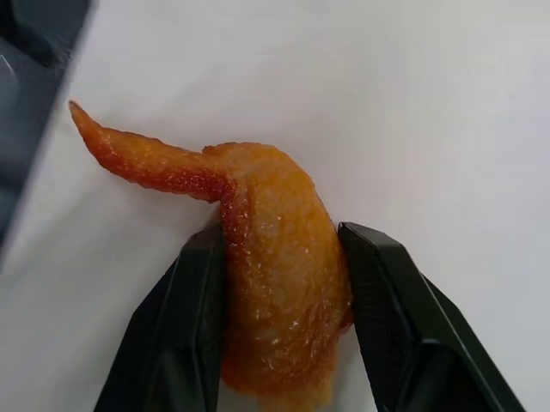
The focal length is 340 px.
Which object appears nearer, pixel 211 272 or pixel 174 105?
pixel 211 272

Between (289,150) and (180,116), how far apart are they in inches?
1.40

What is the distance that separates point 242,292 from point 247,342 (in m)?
0.011

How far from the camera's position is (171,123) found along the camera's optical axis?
4.08 inches

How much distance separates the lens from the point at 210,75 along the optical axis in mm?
109

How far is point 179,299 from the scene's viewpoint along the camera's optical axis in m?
0.063

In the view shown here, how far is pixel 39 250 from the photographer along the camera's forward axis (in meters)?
0.093

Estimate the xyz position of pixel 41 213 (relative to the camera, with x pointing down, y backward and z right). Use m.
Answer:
(0.002, -0.094, -0.064)

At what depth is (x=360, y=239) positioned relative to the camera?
80mm

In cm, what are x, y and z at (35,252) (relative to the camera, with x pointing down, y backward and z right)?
(1.3, -9.3, -6.5)

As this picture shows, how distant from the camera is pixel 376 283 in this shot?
0.070 m

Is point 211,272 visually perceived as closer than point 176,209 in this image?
Yes

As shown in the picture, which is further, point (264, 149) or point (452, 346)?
point (264, 149)

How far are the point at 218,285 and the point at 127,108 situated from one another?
63 millimetres

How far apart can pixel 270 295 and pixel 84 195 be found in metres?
0.061

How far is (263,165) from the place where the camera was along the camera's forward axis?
0.286ft

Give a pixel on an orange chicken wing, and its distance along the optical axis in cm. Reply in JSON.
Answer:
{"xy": [259, 249], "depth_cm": 7.8}

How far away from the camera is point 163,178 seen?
8.5 centimetres
